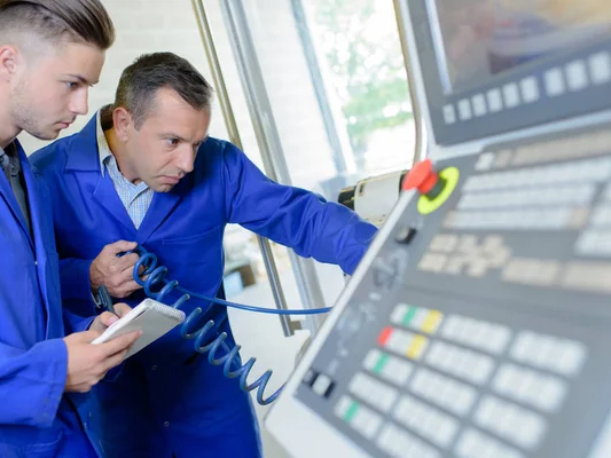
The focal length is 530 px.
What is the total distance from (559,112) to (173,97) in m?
0.97

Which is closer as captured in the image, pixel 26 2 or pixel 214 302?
pixel 26 2

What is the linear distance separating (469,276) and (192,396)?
42.9 inches

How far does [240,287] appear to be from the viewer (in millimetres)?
3577

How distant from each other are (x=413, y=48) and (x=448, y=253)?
270 mm

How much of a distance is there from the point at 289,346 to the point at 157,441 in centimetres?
162

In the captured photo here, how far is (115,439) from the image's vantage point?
1367mm

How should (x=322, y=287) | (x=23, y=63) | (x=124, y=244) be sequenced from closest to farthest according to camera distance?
(x=23, y=63) → (x=124, y=244) → (x=322, y=287)

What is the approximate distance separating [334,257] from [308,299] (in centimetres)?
70

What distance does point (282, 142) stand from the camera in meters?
1.95

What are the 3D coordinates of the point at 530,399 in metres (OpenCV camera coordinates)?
(0.15, 0.11, 0.35)

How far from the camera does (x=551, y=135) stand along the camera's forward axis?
496 millimetres

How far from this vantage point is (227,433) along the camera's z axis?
1404 mm

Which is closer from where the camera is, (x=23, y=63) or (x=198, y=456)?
(x=23, y=63)

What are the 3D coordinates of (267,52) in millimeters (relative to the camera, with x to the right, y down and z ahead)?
(-148, -691, 2069)

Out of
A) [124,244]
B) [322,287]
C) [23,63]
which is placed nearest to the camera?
[23,63]

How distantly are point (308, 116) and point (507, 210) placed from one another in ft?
6.14

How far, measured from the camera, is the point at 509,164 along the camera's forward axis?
0.52 meters

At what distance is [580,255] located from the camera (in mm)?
391

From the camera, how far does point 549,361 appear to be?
0.36 m

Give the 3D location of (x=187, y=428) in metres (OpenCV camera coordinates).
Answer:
(-0.31, 0.52, 1.38)

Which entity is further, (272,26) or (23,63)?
(272,26)

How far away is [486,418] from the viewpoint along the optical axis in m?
0.36
